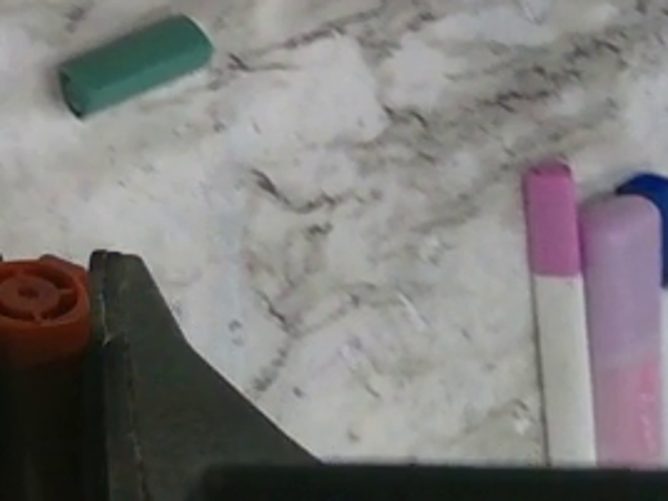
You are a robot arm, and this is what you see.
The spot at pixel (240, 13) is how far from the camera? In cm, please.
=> 23.4 cm
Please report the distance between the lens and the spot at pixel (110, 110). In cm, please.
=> 22.1 cm
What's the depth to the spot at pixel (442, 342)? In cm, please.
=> 30.6 cm
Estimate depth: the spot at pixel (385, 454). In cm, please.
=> 30.5 cm
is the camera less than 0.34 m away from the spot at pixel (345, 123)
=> yes
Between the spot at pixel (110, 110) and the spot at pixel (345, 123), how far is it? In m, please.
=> 0.063 m
